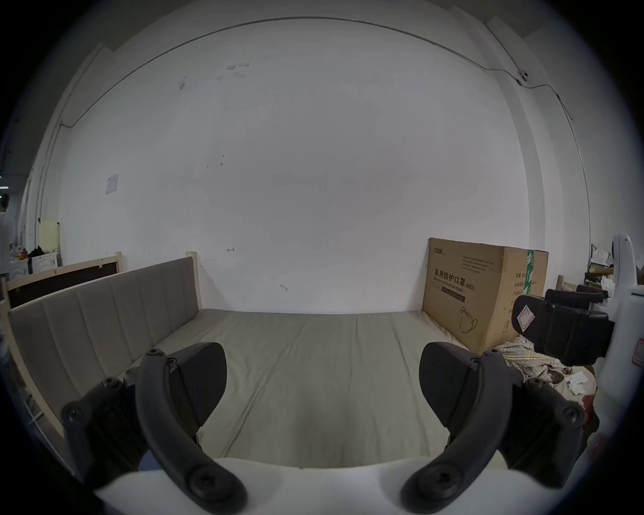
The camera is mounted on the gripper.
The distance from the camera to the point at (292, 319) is 106.8 cm.
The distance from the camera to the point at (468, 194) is 107.4 cm.
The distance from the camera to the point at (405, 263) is 113.9 cm.
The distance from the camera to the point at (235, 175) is 102.0 cm.
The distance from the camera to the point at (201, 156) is 98.5 cm.
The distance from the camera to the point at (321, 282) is 113.3 cm.
